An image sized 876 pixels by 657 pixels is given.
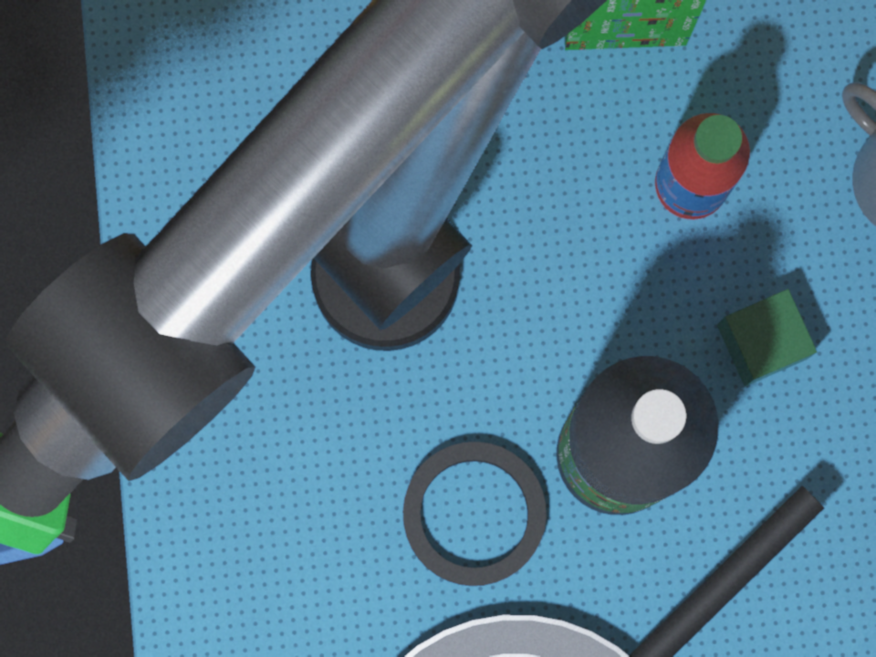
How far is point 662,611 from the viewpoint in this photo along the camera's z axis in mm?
1647

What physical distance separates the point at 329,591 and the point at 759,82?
482mm

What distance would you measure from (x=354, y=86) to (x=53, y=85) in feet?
4.444

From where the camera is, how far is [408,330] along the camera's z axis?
1.637 metres

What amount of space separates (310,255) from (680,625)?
602mm

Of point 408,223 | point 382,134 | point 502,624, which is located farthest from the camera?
point 502,624

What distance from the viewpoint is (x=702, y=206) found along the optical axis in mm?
1629

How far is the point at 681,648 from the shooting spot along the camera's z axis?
1.603m

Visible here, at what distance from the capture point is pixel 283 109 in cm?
107.2

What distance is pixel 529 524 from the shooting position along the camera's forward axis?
1.631 metres

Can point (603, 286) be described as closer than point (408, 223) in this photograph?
No

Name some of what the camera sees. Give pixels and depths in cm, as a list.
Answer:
- bottle (637, 435): 137.1 cm

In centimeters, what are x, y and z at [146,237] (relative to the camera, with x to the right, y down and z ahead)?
(-21.0, -6.6, 168.0)

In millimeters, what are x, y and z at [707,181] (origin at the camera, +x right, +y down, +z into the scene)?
(181, -99, 1562)

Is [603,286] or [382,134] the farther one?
[603,286]

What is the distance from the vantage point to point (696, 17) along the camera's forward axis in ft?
5.309

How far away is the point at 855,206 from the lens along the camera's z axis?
1684mm

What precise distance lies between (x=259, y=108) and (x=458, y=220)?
0.167m
